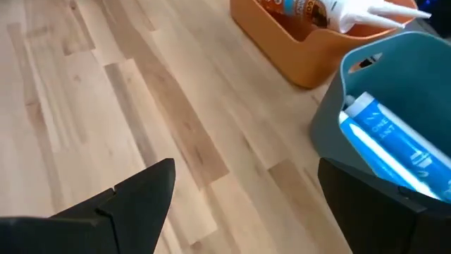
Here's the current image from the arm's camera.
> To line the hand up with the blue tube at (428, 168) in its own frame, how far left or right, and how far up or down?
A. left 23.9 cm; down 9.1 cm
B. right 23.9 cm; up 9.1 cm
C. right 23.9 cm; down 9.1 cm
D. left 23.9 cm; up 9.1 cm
C. right 23.9 cm; down 9.1 cm
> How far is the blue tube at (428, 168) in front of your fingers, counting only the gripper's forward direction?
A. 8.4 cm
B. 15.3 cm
B. 15.3 cm
